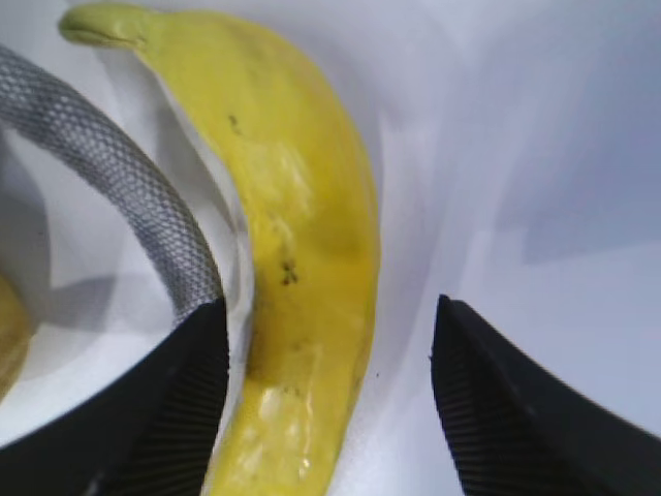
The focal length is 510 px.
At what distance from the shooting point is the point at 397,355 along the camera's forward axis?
16.9 cm

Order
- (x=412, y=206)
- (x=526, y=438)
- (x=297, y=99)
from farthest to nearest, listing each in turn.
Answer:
1. (x=412, y=206)
2. (x=297, y=99)
3. (x=526, y=438)

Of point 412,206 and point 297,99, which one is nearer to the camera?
point 297,99

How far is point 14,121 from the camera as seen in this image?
0.119 m

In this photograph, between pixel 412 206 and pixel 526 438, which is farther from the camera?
pixel 412 206

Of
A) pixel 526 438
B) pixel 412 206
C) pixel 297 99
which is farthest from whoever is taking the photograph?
pixel 412 206

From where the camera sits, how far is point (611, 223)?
0.155m

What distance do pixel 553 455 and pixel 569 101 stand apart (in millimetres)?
114

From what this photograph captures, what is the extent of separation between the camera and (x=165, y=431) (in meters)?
0.081

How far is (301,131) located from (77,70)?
3.12 inches

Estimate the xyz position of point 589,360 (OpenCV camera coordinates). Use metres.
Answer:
(0.083, 0.042, 0.165)

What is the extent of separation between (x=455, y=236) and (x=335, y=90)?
0.058 meters

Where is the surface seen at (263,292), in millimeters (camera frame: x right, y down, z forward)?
(-17, 16, 128)

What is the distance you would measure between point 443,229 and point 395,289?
25 mm

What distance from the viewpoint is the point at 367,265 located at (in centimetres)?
12.4

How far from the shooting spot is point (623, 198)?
15.3 cm

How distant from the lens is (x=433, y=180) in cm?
15.5

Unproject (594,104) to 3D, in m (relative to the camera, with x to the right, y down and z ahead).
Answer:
(0.075, -0.036, 0.147)

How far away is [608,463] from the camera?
0.201ft

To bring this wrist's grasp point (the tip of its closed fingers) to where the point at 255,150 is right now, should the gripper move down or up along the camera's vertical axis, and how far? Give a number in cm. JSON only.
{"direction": "up", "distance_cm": 4.4}

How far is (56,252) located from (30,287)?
16 mm

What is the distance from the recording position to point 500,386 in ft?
0.268

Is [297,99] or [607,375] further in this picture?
[607,375]

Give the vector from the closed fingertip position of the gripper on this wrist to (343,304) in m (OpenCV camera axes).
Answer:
(0.004, -0.007, 0.003)

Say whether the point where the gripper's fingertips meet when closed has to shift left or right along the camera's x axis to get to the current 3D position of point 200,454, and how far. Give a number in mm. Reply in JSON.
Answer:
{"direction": "left", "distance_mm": 25}

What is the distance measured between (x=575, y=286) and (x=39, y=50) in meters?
0.178

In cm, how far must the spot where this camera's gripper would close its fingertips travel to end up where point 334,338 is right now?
0.5
